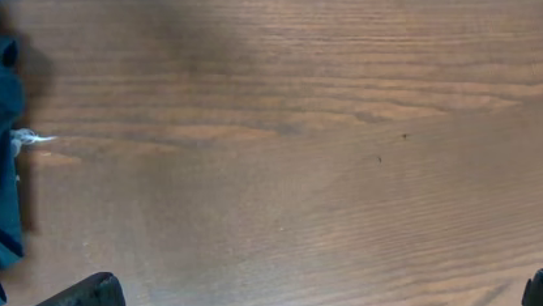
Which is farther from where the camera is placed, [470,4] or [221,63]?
[470,4]

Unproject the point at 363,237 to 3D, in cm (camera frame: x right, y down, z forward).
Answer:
(8.5, 7.7, 38.2)

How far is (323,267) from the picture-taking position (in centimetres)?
36.9

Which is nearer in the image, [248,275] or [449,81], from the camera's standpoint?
[248,275]

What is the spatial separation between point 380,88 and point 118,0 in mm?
257

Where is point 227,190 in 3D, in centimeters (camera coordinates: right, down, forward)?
(-3.6, 3.2, 37.1)

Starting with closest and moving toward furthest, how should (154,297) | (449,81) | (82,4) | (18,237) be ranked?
(18,237) < (154,297) < (82,4) < (449,81)

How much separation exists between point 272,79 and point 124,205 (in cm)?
16.8

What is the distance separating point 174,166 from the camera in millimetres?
368

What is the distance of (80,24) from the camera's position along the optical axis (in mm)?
381

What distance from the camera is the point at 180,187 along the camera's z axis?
1.197ft

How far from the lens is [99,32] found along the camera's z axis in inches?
15.06

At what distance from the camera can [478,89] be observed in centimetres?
44.2

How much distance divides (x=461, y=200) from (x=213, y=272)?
0.813 ft

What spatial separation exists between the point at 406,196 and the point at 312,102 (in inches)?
5.05

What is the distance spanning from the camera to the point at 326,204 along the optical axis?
383 mm

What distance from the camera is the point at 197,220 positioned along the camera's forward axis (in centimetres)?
36.1

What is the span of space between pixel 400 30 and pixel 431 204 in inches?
7.39

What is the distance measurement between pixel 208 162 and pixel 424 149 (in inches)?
8.35

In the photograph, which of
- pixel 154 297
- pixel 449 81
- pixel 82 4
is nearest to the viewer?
pixel 154 297

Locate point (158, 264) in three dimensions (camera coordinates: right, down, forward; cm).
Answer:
(-8.7, 8.8, 34.8)

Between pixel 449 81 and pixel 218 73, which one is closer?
pixel 218 73

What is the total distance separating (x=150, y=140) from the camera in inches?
14.54
